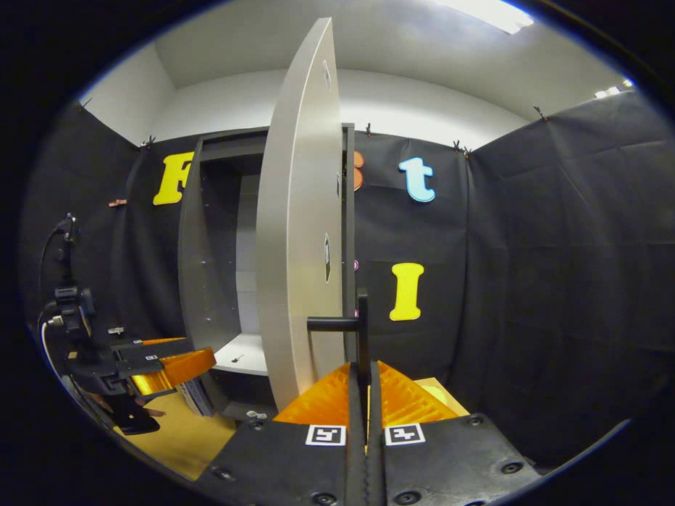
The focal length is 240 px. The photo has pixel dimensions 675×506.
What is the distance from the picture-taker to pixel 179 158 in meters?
0.958

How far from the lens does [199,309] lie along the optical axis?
513 mm

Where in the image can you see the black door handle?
(360, 317)

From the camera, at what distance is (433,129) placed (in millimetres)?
1389

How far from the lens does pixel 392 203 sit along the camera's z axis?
1156mm

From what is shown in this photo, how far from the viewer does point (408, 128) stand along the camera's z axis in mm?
1299

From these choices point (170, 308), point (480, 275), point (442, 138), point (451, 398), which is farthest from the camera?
point (442, 138)

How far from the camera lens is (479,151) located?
1118mm

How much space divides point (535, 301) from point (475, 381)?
2.221 feet

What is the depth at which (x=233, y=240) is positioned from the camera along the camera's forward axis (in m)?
0.762

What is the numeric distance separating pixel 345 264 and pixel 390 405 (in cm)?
39.1

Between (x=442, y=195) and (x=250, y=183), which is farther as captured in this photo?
(x=442, y=195)

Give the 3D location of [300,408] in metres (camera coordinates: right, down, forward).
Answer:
(-0.019, 0.077, 0.080)

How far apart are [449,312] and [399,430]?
132.3cm

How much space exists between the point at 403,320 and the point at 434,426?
118.1 centimetres

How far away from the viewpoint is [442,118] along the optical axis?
155.8 cm

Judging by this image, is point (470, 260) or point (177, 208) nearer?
point (177, 208)

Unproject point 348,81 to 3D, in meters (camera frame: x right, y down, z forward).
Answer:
(0.038, -1.655, 1.461)
